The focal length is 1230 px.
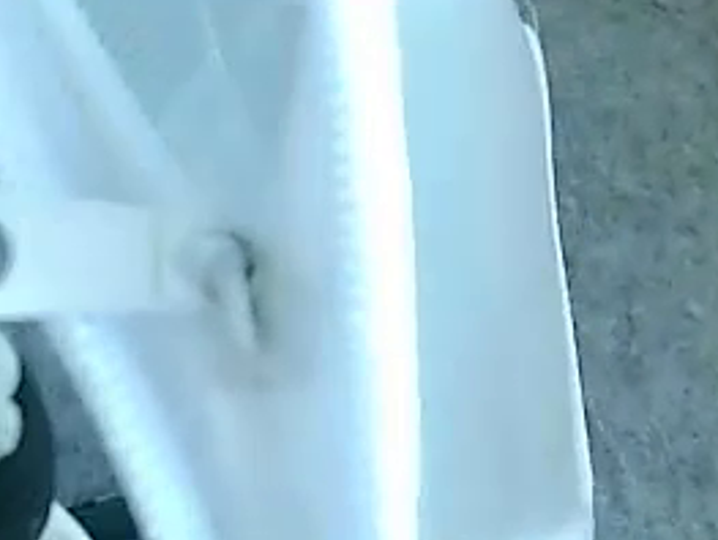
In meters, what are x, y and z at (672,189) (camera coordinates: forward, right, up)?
(0.347, 0.089, 0.023)

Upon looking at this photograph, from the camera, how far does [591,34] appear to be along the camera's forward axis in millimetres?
369

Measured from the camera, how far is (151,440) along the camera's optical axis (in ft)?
0.30

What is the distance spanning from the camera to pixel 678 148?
0.36 m

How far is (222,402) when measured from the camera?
0.09 m

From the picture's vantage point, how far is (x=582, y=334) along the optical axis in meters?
0.31

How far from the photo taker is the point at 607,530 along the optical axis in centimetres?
28.5

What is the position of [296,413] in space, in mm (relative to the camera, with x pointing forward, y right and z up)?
(94, -5, -11)

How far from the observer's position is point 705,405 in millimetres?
312

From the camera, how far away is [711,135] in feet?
1.19

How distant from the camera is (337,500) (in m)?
0.10

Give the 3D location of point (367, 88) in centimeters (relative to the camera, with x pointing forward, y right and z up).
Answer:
(9.5, 0.1, 1.4)
